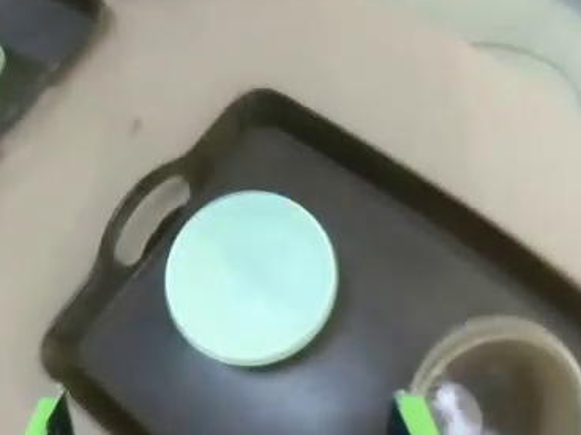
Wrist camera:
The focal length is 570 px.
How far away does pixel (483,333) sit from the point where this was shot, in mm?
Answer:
Maybe 241 millimetres.
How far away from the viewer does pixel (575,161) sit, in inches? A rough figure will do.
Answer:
That's 17 inches.
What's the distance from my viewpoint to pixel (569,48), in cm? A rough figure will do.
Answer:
Approximately 142 centimetres.
